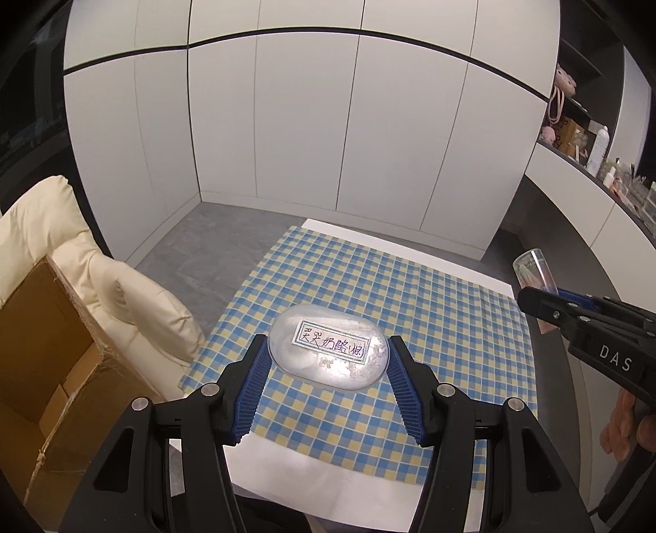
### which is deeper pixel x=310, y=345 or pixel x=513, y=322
pixel x=513, y=322

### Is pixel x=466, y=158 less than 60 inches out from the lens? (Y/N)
Y

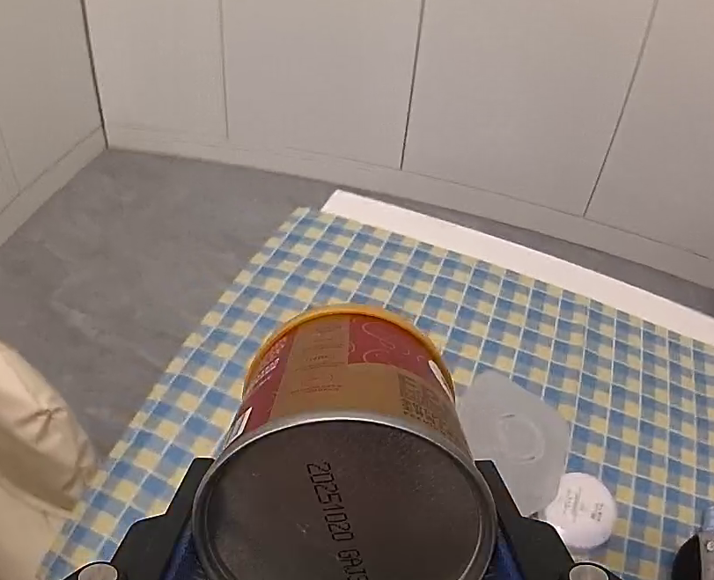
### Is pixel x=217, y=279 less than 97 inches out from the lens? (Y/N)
Y

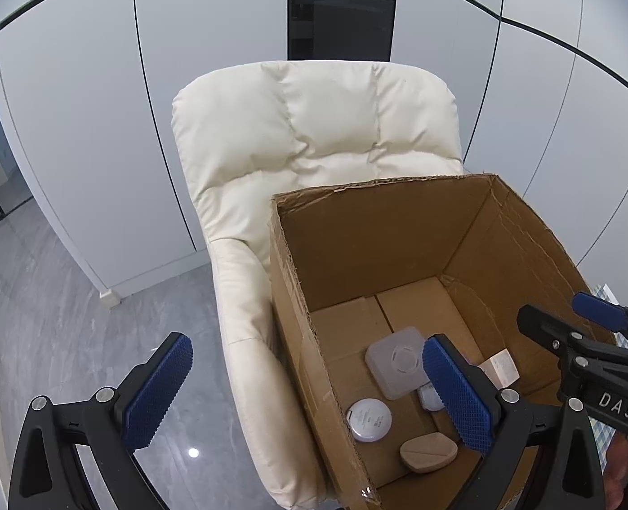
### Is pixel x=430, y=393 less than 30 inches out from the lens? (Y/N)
Y

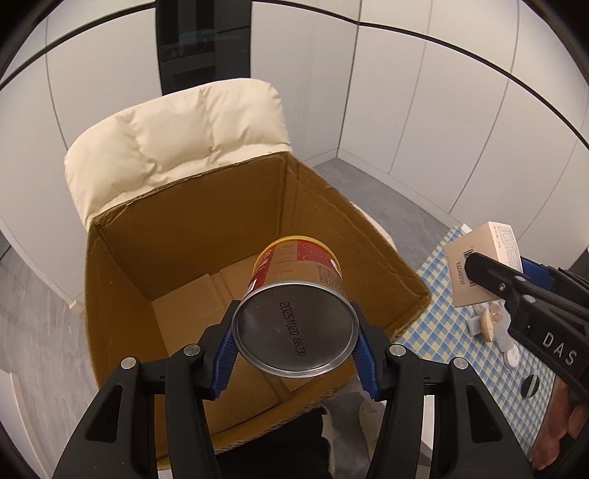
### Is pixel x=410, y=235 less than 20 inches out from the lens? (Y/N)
N

